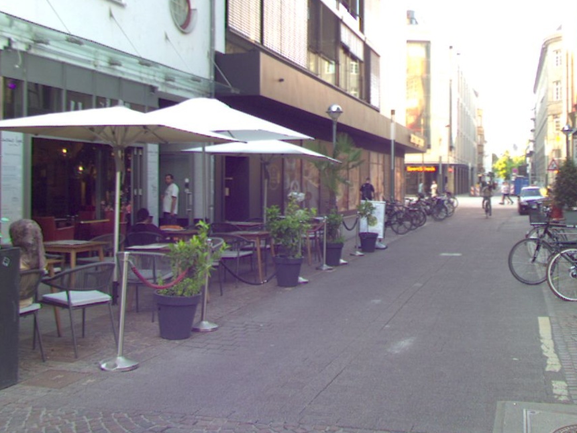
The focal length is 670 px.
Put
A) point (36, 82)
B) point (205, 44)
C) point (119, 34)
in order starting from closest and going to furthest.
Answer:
point (36, 82)
point (119, 34)
point (205, 44)

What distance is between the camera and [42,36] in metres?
10.7

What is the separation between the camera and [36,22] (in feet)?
29.9

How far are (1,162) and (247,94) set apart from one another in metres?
7.30

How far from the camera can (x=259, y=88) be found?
16.2m

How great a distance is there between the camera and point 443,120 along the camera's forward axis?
7026 cm

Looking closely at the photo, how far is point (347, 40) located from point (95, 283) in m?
20.8

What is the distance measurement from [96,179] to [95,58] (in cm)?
342

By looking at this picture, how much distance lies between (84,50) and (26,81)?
1.56 metres

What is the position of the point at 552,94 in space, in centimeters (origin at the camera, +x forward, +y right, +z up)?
(7514, 3078, 1378)

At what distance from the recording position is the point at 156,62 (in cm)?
1394

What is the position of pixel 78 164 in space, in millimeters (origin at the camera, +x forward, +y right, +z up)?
(14337, -4369, 1081)

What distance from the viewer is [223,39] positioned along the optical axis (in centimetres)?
1684

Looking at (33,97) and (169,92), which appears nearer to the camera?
(33,97)

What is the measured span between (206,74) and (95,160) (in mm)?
3461

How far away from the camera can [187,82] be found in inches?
603

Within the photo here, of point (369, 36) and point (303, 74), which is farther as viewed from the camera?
point (369, 36)

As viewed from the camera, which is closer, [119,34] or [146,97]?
[119,34]

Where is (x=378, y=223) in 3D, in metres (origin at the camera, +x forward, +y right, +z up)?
(16.61, 2.26, -0.17)

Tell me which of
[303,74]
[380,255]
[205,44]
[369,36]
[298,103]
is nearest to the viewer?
[380,255]

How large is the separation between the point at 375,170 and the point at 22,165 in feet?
86.2

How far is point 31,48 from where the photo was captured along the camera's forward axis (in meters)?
10.5

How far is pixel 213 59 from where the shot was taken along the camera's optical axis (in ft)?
53.4
